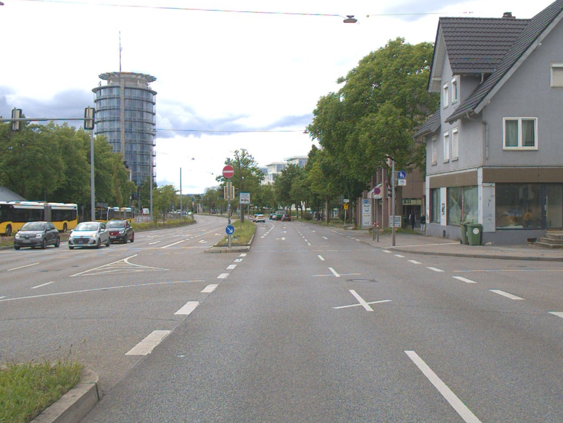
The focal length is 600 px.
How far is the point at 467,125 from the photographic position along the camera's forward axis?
31.1 meters

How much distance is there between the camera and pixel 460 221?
33065 millimetres

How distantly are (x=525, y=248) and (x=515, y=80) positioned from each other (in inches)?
313

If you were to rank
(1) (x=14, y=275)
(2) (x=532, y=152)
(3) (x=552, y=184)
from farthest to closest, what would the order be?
(3) (x=552, y=184) → (2) (x=532, y=152) → (1) (x=14, y=275)

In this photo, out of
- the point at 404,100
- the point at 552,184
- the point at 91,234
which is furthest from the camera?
the point at 404,100

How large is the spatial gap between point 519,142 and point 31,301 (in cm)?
2372

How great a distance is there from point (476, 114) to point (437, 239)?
7.24 meters

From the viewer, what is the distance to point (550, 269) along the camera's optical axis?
58.8 feet

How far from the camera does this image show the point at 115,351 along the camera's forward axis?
6893 mm

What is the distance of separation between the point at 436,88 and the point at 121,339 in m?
32.1

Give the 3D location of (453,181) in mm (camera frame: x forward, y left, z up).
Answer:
(33509, -9654, 1584)

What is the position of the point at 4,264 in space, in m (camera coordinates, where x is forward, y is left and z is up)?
(23.08, 10.43, -1.92)

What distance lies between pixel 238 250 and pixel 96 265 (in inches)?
277

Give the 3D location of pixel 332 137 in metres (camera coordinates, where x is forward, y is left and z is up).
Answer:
(47.73, -4.03, 5.58)

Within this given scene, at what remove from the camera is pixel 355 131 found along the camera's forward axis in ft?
150

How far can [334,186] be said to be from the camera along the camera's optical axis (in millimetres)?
71253

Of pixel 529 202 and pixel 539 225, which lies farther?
pixel 529 202

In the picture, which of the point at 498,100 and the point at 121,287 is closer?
the point at 121,287

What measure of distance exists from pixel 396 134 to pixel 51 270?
94.4ft

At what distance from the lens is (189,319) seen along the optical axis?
935 centimetres

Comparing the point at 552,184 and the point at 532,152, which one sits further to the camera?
the point at 552,184

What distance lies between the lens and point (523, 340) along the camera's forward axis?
7468 mm

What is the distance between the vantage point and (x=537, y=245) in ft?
89.2
